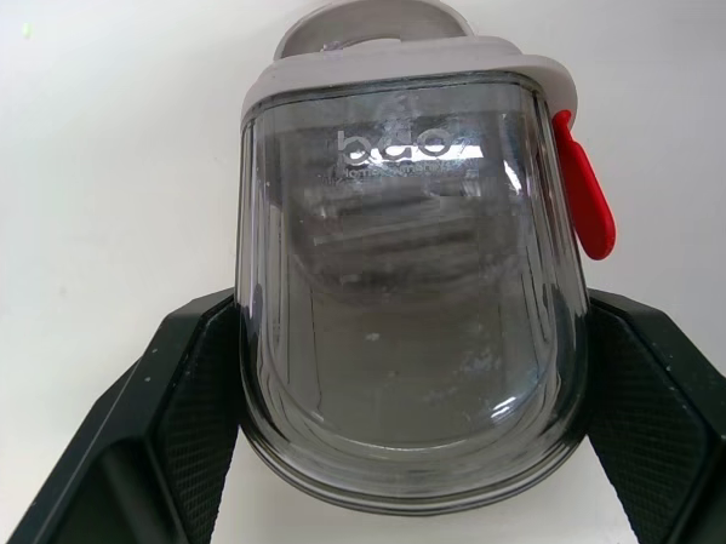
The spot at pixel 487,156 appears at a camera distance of 8.7 cm.
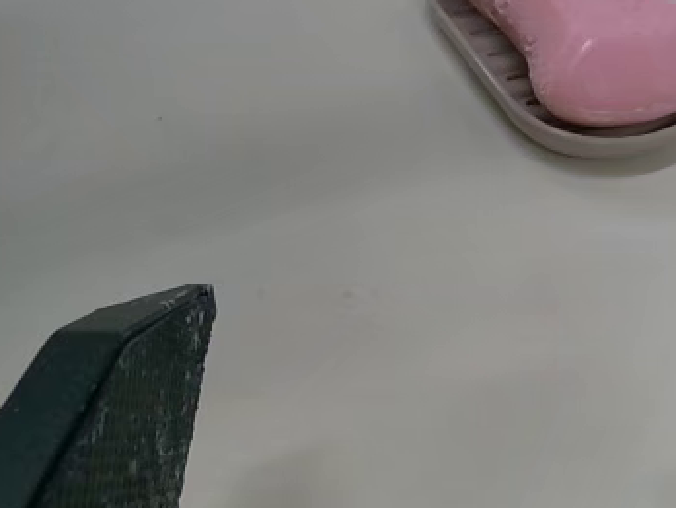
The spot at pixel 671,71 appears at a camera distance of 18.3 cm.
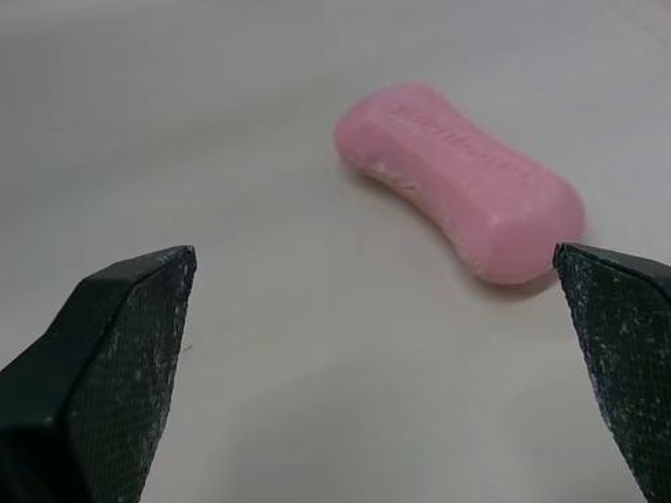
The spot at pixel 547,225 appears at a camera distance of 15.6 cm.
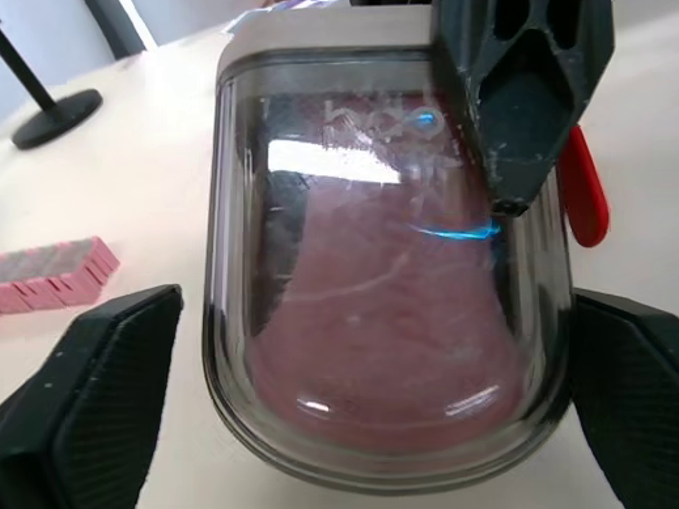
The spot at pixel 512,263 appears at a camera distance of 8.4 cm.
